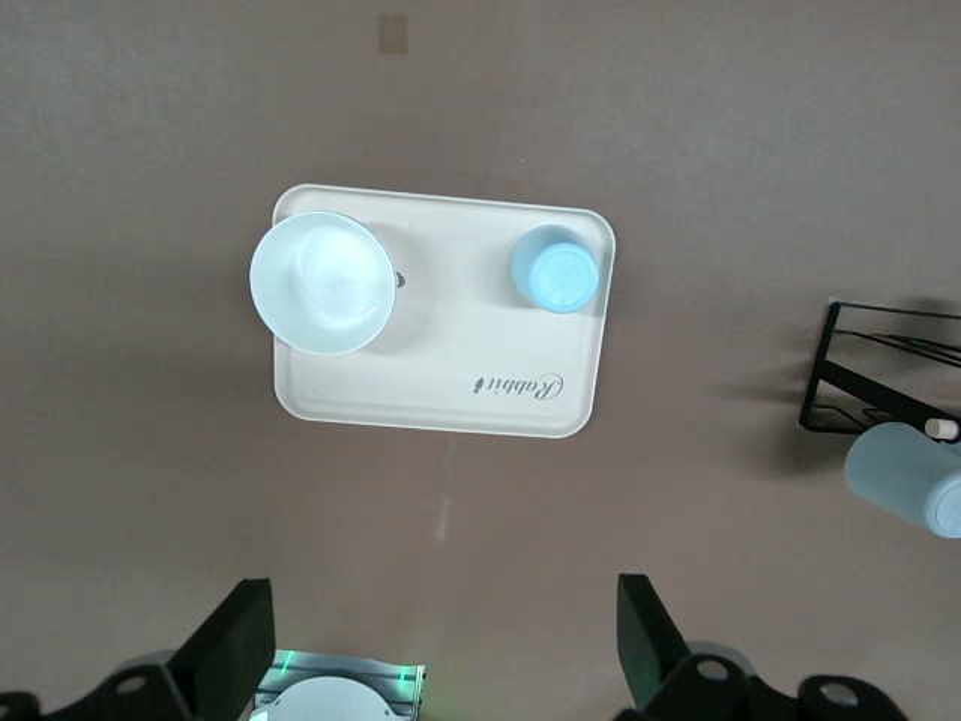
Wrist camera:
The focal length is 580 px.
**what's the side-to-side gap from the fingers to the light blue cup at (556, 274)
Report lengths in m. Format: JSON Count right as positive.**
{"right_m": 0.064}

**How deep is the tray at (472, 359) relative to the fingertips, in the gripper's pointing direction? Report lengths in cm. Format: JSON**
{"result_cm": 39.9}

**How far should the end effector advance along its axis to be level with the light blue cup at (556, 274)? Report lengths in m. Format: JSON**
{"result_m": 0.291}

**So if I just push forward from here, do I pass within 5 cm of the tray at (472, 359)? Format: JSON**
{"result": true}

